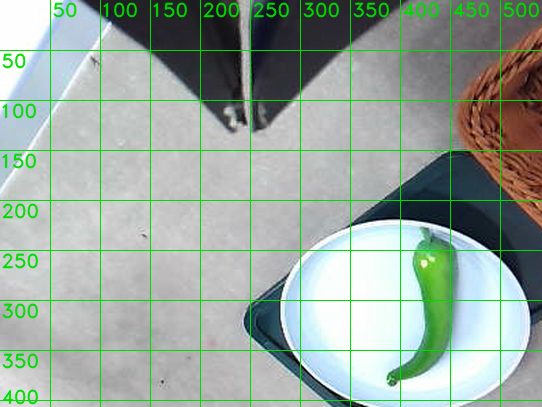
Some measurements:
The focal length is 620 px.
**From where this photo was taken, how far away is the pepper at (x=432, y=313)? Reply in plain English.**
From the lens, the pepper at (x=432, y=313) is about 51.9 cm away.

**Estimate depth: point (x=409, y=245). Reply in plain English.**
Relative to the camera, point (x=409, y=245) sits at a depth of 51.3 cm.

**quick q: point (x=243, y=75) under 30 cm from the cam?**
no

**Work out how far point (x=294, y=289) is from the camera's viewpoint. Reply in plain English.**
Seen from the camera, point (x=294, y=289) lies at a depth of 54.5 cm.

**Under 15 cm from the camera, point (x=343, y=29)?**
yes

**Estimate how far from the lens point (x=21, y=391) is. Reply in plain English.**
Point (x=21, y=391) appears at a camera distance of 71.8 cm.

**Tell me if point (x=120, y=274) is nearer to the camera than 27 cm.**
no

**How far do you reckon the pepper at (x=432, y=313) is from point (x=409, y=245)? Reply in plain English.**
The pepper at (x=432, y=313) and point (x=409, y=245) sit about 6.1 cm from each other.

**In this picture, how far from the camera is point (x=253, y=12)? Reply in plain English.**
Point (x=253, y=12) lies at roughly 12.3 cm from the camera.

